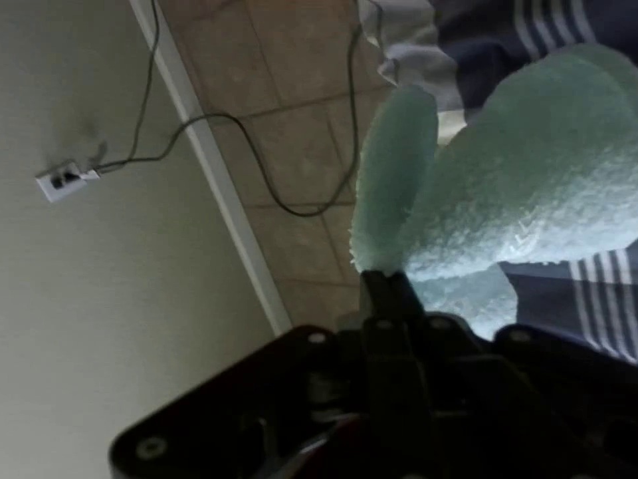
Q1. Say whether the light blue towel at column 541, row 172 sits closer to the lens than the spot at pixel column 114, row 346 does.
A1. yep

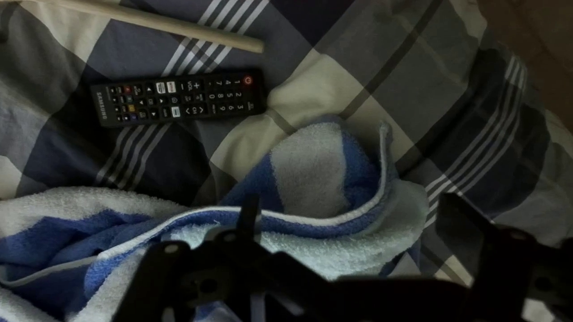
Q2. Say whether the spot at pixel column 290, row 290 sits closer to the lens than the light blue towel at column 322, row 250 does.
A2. yep

